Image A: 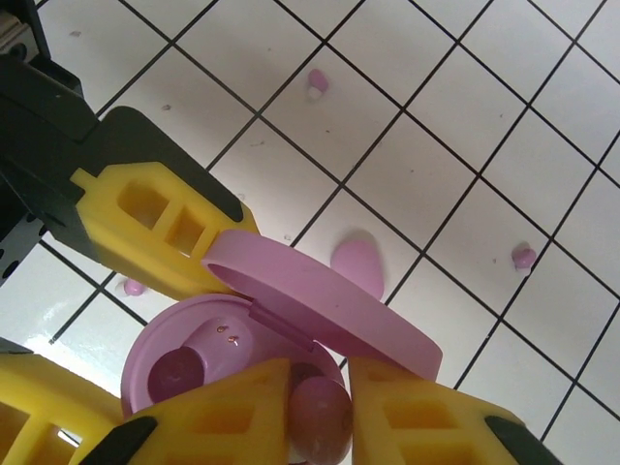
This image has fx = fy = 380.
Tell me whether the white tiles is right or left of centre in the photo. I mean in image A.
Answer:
Right.
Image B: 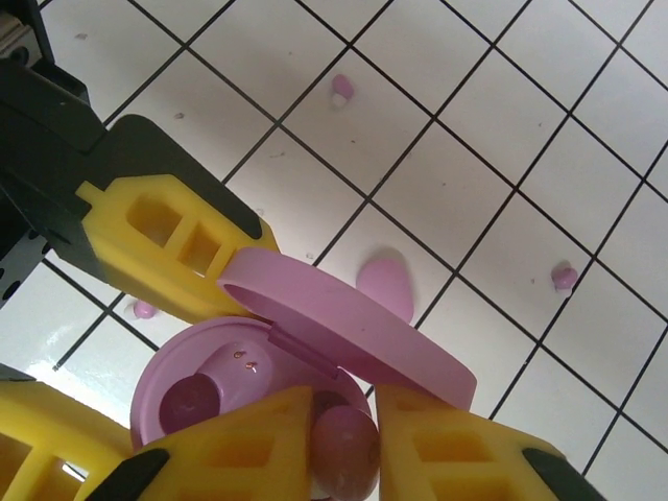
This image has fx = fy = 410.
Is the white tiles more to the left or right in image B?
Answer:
Right.
